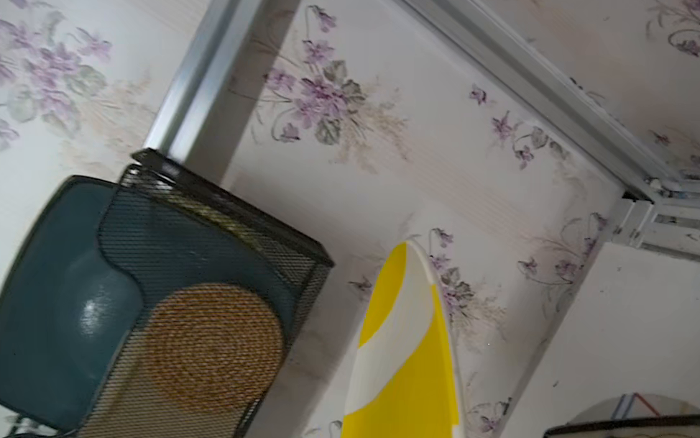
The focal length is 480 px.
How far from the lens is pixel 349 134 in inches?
19.33

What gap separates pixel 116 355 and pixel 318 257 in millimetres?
161

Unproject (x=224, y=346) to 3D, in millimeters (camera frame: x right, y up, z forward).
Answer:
(-94, -96, 406)

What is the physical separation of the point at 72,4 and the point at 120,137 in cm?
9.5

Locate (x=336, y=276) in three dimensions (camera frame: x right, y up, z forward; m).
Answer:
(-0.009, -0.056, 0.504)

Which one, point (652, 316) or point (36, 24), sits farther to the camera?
point (36, 24)

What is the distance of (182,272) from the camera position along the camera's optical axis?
15.77 inches

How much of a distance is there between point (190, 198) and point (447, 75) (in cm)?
26.3

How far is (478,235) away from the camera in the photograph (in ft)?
1.679

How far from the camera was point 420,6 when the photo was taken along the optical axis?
472 millimetres

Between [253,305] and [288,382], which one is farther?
[288,382]

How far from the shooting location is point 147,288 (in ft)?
1.311

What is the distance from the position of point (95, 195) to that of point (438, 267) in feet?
0.972

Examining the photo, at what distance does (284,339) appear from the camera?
415 millimetres

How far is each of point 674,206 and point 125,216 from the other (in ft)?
1.533

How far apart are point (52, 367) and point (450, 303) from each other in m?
0.342

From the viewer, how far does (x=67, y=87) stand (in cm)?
48.1

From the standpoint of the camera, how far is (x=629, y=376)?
0.340 m

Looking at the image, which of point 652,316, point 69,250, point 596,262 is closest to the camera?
point 652,316

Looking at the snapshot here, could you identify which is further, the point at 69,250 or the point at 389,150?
the point at 389,150

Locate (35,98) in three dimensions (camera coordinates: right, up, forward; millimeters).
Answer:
(-242, 83, 481)

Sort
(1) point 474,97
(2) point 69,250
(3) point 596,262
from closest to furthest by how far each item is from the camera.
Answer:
(2) point 69,250 < (3) point 596,262 < (1) point 474,97

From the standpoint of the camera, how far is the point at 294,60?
48.1 centimetres
